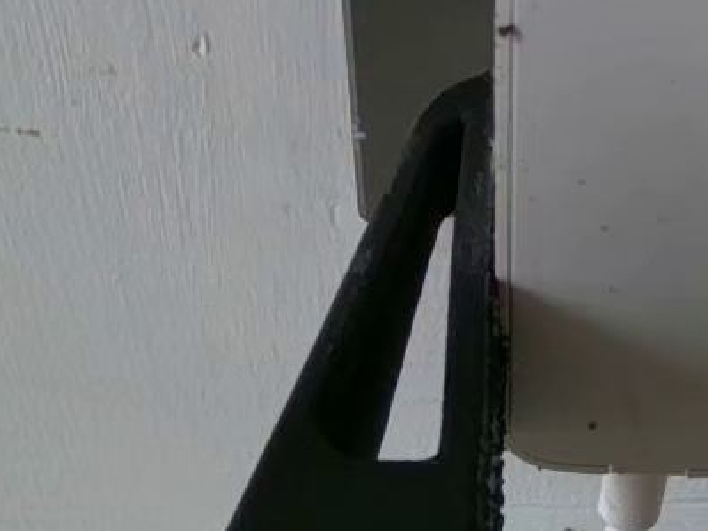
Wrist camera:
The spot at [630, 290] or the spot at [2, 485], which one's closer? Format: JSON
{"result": "spot at [630, 290]"}
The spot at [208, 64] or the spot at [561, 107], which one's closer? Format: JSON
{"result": "spot at [561, 107]"}
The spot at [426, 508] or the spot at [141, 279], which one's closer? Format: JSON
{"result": "spot at [426, 508]"}
